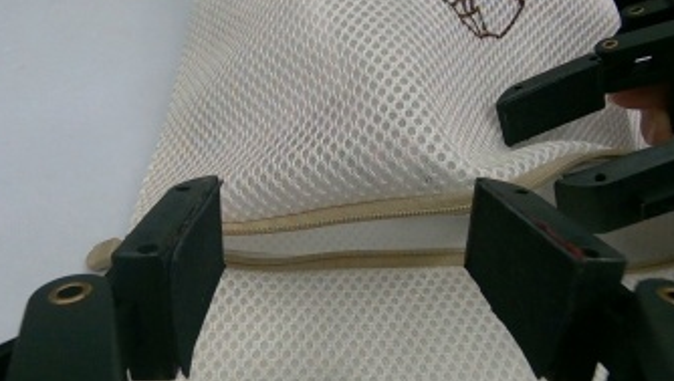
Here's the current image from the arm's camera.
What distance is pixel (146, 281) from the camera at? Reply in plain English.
In this image, the depth of pixel (146, 281) is roughly 0.065 m.
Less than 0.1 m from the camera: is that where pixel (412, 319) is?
no
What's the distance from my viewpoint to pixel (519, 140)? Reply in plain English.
The distance from the camera to pixel (519, 140) comes out to 0.159 m.
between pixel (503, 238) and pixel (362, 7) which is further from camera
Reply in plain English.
Between pixel (362, 7) and pixel (503, 238), the one that lies farther from the camera is pixel (362, 7).
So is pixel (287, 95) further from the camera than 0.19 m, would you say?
no
